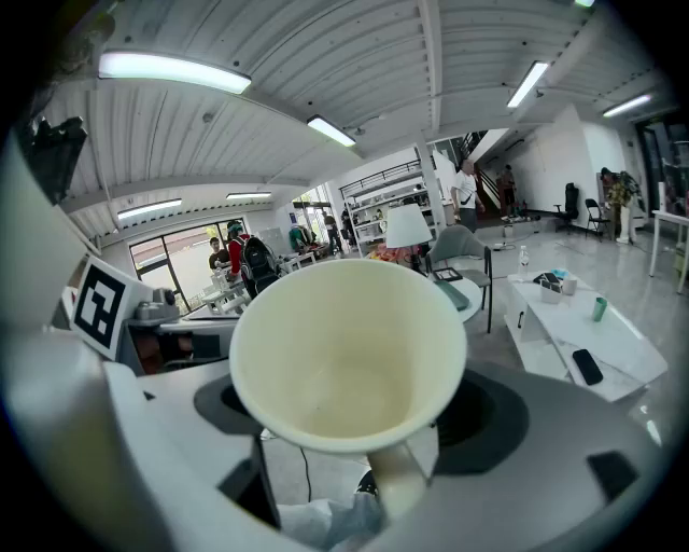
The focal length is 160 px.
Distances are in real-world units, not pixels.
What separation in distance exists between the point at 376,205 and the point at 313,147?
1.899 meters

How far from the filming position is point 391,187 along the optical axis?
3.788 meters

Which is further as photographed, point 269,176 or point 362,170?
point 362,170

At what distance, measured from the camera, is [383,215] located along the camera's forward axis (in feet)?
12.529

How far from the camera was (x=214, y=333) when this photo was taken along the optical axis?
0.099 metres

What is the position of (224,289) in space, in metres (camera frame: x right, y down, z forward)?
(-1.411, 0.168, 1.594)

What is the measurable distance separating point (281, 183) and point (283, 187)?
1.609 feet

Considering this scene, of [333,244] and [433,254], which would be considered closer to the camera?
[433,254]

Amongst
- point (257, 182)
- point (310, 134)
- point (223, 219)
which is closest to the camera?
point (310, 134)

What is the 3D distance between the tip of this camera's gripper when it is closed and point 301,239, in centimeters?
553.4

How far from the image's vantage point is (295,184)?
3.957m

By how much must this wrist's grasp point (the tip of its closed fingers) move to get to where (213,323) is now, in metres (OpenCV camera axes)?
(-0.102, -0.013, 0.001)

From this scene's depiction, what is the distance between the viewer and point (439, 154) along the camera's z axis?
4213 millimetres

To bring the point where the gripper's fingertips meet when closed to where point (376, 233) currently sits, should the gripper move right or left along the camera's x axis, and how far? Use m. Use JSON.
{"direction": "right", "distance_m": 0.719}

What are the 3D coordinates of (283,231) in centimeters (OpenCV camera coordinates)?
(-222.9, -150.3, 531.1)

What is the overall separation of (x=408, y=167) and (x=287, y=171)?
316.3cm

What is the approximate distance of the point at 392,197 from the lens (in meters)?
3.478

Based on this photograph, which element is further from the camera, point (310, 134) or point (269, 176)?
point (269, 176)

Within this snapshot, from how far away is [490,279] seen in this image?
0.923 m

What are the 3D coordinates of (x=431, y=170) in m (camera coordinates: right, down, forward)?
(1.809, -2.264, 2.975)

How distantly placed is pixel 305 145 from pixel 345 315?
3604 millimetres

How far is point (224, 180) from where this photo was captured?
250.9 cm

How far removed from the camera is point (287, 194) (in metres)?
4.622

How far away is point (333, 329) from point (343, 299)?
21 millimetres

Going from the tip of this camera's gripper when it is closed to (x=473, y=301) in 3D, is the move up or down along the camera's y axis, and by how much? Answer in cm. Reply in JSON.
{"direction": "down", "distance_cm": 3.5}

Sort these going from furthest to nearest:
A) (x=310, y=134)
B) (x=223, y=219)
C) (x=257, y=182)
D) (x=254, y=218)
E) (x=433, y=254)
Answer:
(x=254, y=218) > (x=223, y=219) > (x=257, y=182) > (x=310, y=134) > (x=433, y=254)

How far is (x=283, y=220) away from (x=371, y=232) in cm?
322.5
